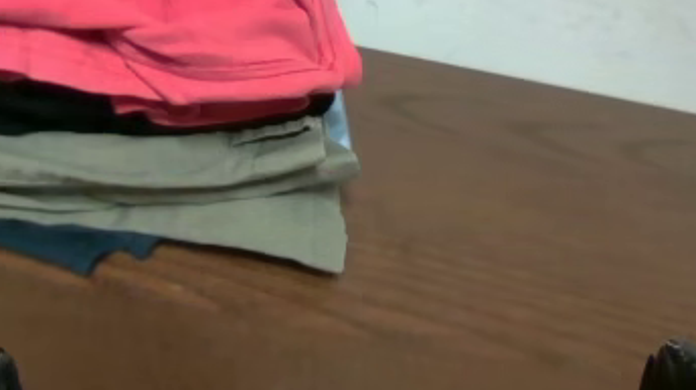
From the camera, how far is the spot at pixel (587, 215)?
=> 17.9 inches
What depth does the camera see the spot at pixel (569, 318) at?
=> 14.5 inches
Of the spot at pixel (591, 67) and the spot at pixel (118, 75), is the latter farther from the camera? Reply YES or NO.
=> NO
